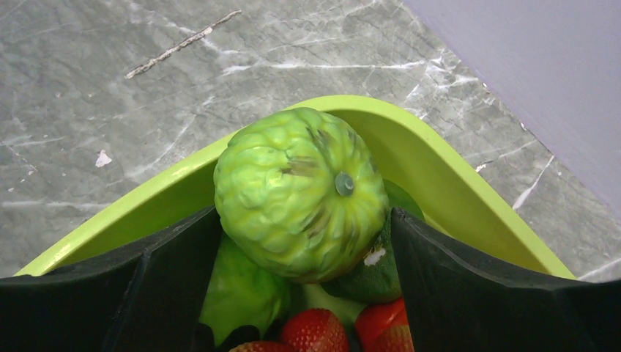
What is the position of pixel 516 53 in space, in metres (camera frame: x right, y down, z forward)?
(0.144, -0.087, 0.226)

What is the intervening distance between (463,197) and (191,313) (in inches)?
5.37

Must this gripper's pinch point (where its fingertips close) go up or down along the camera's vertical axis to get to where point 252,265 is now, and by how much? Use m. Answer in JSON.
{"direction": "down", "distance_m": 0.022}

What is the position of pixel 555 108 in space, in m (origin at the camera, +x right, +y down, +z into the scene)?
(0.173, -0.047, 0.228)

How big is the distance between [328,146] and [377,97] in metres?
0.149

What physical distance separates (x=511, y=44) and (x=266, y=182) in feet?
0.718

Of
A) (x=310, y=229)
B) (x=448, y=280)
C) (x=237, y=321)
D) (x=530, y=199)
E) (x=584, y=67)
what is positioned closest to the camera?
(x=448, y=280)

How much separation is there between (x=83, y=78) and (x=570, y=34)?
0.336 meters

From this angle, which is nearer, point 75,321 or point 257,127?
point 75,321

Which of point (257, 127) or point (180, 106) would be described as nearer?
point (257, 127)

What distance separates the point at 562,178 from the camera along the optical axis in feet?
0.802

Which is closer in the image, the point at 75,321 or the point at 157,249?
the point at 75,321

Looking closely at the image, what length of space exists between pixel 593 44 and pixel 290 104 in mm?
195

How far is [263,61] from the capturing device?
0.252 m

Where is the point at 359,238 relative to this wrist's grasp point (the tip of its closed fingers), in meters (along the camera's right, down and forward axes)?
(0.022, 0.006, -0.029)

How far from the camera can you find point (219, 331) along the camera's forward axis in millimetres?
129

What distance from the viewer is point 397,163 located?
0.596 feet

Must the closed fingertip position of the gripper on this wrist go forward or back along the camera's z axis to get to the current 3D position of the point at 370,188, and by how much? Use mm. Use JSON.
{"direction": "back", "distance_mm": 24}

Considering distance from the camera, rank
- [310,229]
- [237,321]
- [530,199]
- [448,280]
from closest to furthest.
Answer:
[448,280] → [310,229] → [237,321] → [530,199]

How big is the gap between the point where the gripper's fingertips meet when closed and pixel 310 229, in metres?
0.043

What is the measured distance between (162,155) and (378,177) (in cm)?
16.9

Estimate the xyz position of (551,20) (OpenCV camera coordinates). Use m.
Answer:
(0.146, -0.096, 0.195)

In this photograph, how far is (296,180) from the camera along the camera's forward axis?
10.5cm

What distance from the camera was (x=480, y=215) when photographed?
16.2 cm

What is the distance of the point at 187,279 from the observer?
0.370 ft

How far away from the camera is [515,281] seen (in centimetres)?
6.6

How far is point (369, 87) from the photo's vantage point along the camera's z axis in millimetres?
253
